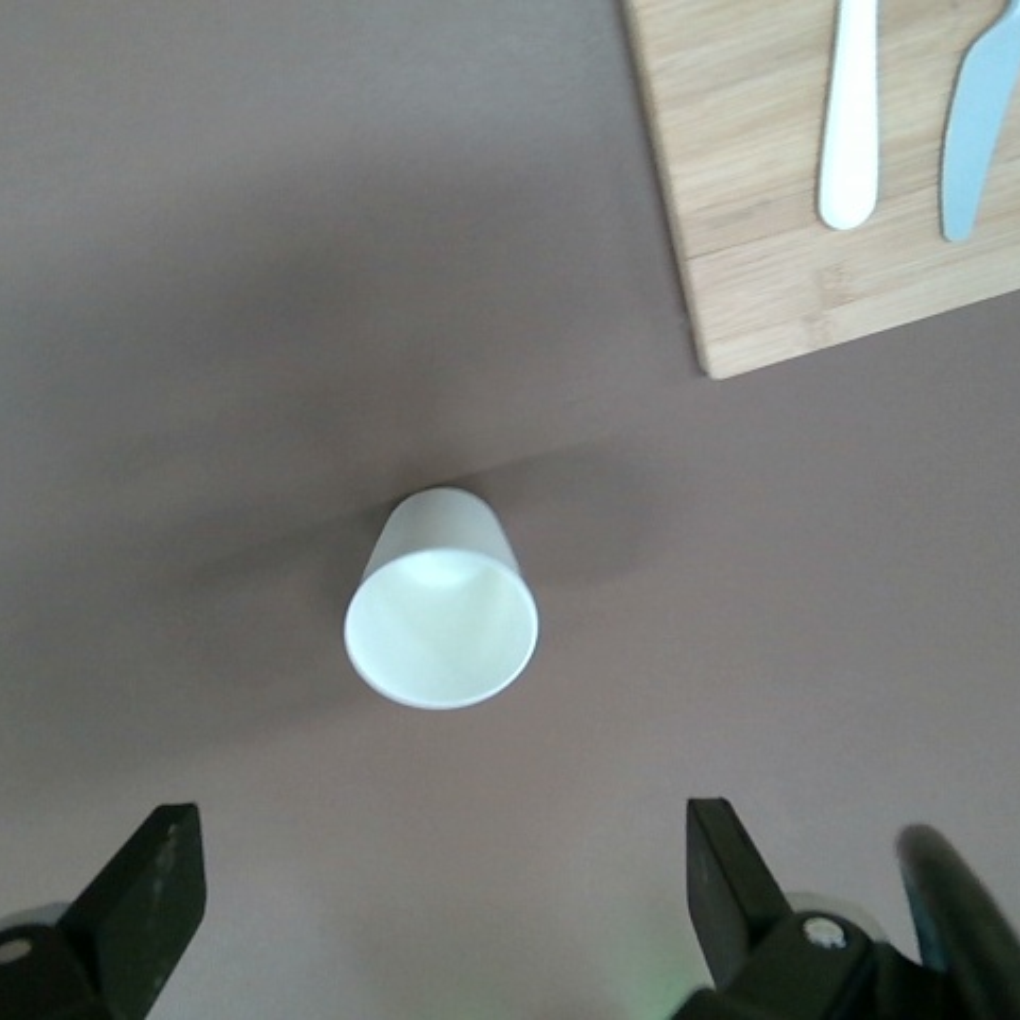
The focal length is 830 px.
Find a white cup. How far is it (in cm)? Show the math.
Location: (443, 621)
Endpoints: (366, 567), (534, 643)
Size in the image = √((534 − 366)² + (643 − 567)²) = 184 px
Actual size ≈ 7.7 cm
Distance from the camera = focal length × actual size / size in the image = 830 × 7.7 / 184 = 34.7 cm
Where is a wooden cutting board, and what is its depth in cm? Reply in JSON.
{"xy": [783, 285], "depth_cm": 34.3}
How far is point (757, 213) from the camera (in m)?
0.33
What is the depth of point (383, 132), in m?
0.32
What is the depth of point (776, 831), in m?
0.51
